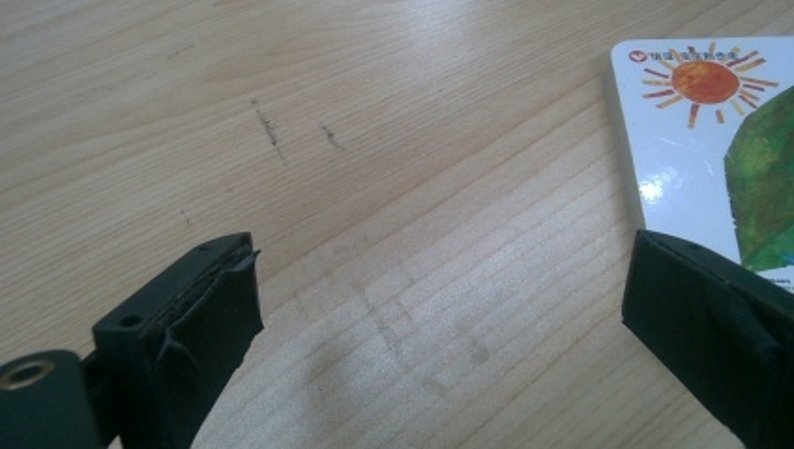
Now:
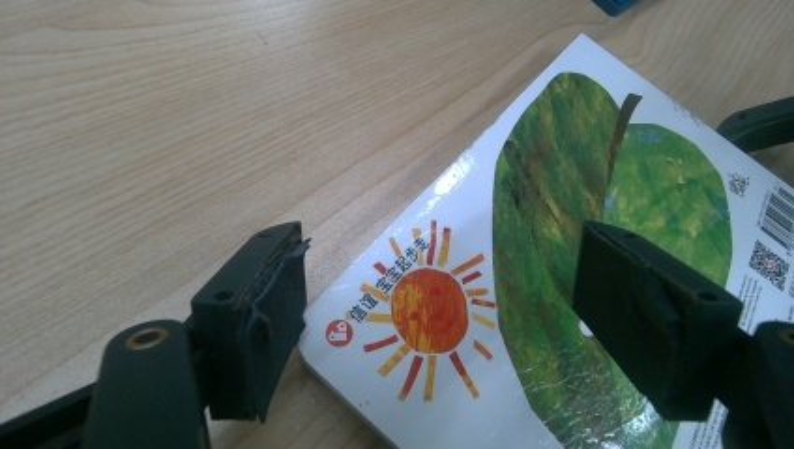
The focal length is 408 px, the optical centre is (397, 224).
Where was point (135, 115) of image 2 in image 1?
[436, 48]
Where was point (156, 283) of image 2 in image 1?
[464, 147]
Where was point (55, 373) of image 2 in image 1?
[411, 193]
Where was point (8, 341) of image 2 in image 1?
[383, 174]
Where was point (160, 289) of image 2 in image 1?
[467, 150]
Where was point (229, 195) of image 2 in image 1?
[506, 94]
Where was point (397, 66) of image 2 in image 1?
[631, 0]
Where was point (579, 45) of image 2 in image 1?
out of view
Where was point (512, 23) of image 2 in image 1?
out of view
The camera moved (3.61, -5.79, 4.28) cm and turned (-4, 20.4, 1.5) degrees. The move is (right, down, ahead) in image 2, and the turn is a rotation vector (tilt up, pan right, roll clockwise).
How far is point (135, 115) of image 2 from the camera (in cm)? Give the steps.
Same point in image 1: (436, 48)
Lens distortion: small
Corrected for the turn = (436, 48) rotated by (4, -20.4, -1.5) degrees = (281, 7)
Shift in x = 281 − 135 = 146 px
Pixels from centre = 281 − 397 = -116 px
Depth = (focal length × move right − pixels from centre × move ahead) ÷ shift = (408 × 3.61 − (-116) × 4.28) ÷ 146 = (1472.88 − (-496.48)) ÷ 146 = 1969.36 ÷ 146 = 13.5 cm
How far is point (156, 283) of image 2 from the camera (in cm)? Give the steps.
Same point in image 1: (464, 147)
Lens distortion: small
Corrected for the turn = (464, 147) rotated by (4, -20.4, -1.5) degrees = (314, 116)
Shift in y = 116 − 283 = -167 px
Pixels from centre = 116 − 224 = -108 px
Depth = (focal length × move down − pixels from centre × move ahead) ÷ shift = (408 × (-5.79) − (-108) × 4.28) ÷ (-167) = (-2362.32 − (-462.24)) ÷ (-167) = -1900.08 ÷ (-167) = 11.4 cm
